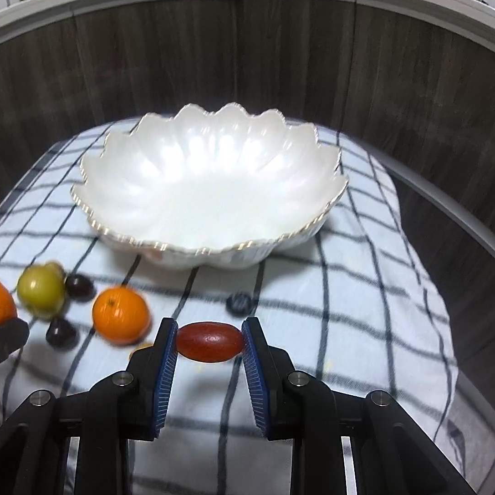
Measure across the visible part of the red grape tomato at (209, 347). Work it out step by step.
Actual size: about 1.8 cm
Opposite edges: (209, 321), (209, 363)
Apparent size = 363 - 321 = 42 px
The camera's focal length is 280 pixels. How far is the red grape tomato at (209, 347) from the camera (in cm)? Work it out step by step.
Distance = focal length * actual size / apparent size = 280 * 1.8 / 42 = 12.0 cm
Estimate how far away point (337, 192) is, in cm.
22.8
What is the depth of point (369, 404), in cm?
6.3
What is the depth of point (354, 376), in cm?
17.5
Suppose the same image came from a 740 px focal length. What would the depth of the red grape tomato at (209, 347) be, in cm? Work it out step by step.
Distance = focal length * actual size / apparent size = 740 * 1.8 / 42 = 31.7 cm
